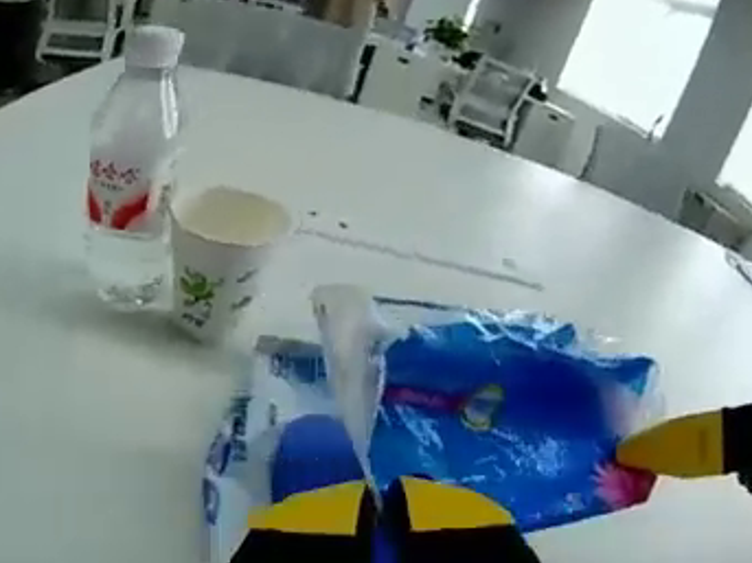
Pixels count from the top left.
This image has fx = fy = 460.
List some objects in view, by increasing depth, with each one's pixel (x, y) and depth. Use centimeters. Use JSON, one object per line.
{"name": "clear plastic bottle", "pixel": [137, 128], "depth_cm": 21.0}
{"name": "paper cup", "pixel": [222, 239], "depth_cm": 23.3}
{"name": "white office chair", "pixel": [490, 101], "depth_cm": 313.3}
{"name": "green potted plant", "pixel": [450, 33], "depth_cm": 325.2}

